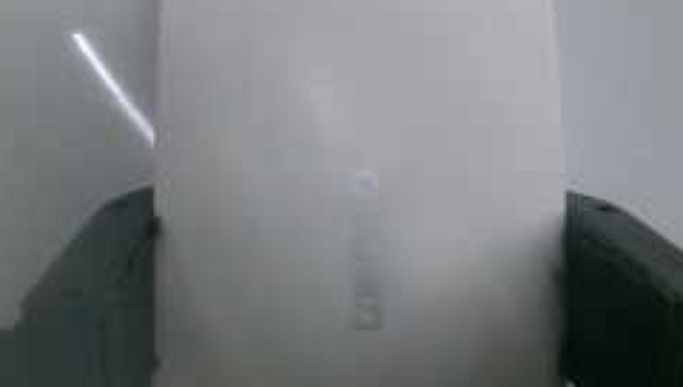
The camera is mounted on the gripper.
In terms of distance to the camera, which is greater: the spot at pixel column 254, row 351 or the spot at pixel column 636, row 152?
The spot at pixel column 636, row 152.
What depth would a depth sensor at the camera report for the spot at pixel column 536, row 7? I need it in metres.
Approx. 0.092 metres.
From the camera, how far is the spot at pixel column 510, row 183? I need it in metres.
Approx. 0.088 metres.
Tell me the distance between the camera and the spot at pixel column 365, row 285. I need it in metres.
Approx. 0.084 metres.
